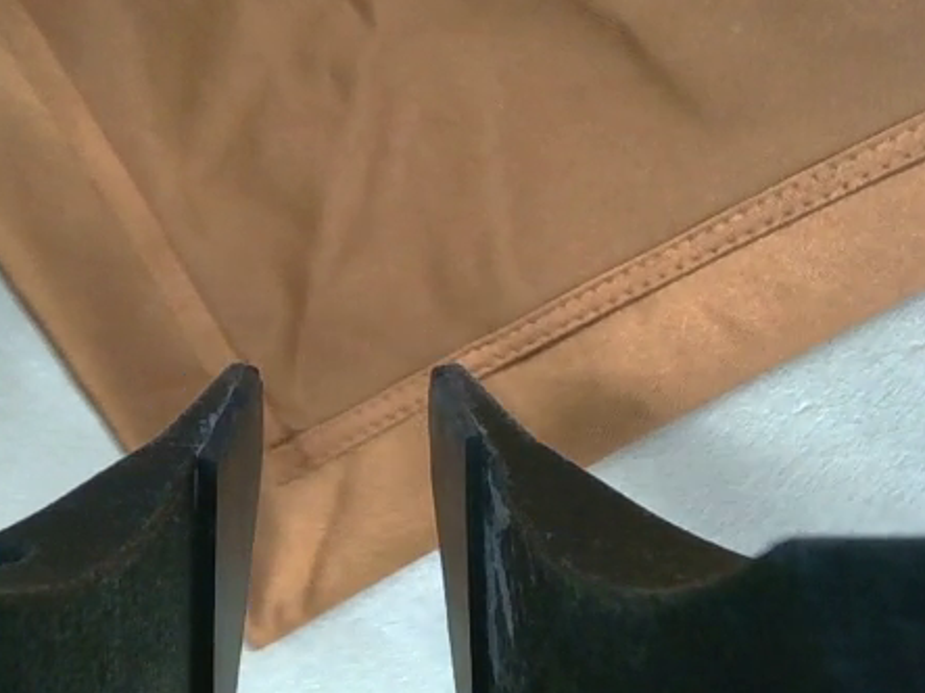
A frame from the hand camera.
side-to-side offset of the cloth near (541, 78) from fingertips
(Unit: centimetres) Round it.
Right: 4 centimetres.
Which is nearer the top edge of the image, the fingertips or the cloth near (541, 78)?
The cloth near (541, 78).
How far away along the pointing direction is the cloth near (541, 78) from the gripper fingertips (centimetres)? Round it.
Approx. 7 centimetres.
